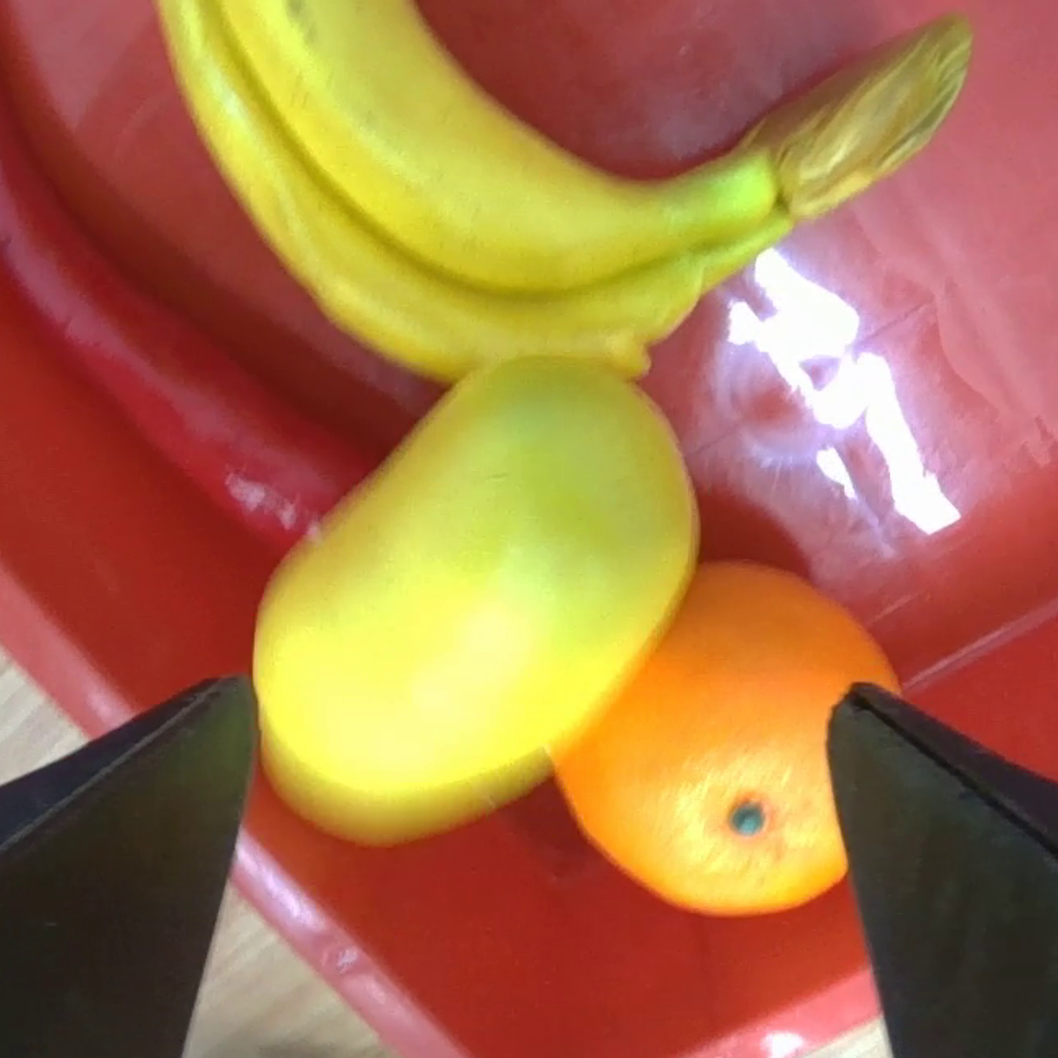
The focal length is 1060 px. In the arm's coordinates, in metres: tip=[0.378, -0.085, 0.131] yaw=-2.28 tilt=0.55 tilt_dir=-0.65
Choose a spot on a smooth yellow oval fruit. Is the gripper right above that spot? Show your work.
Smooth yellow oval fruit: pixel (467, 608)
Going straight down, the gripper lands at: (542, 627)
Gap right in the image ≈ -0.013 m
Gap up in the image ≈ 0.002 m
Image right, in the arm's axes = (cos(yaw), sin(yaw)) = (cos(-2.28), sin(-2.28)) = (-0.651, -0.759)
Image up, in the arm's axes = (-sin(yaw), cos(yaw)) = (0.759, -0.651)
Move = gap right × image right + gap up × image up = -0.013 × (-0.651, -0.759) + 0.002 × (0.759, -0.651) = (0.010, 0.009) m
Goal = tip + move = (0.378, -0.085) + (0.010, 0.009) = (0.388, -0.076) m
Distance to move = √(0.010² + 0.009²) = 0.013 m
Lined up (within 0.02 m)? 0.013 < 0.02, so yes
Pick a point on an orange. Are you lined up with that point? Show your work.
Orange: pixel (692, 776)
Going straight down, the gripper lands at: (542, 627)
Gap right in the image ≈ 0.028 m
Gap up in the image ≈ -0.038 m
Image right, in the arm's axes = (cos(yaw), sin(yaw)) = (cos(-2.28), sin(-2.28)) = (-0.651, -0.759)
Image up, in the arm's axes = (-sin(yaw), cos(yaw)) = (0.759, -0.651)
Move = gap right × image right + gap up × image up = 0.028 × (-0.651, -0.759) + (-0.038) × (0.759, -0.651) = (-0.047, 0.003) m
Goal = tip + move = (0.378, -0.085) + (-0.047, 0.003) = (0.331, -0.082) m
Distance to move = √((-0.047)² + 0.003²) = 0.047 m
Lined up (within 0.02 m)? 0.047 ≥ 0.02, so no
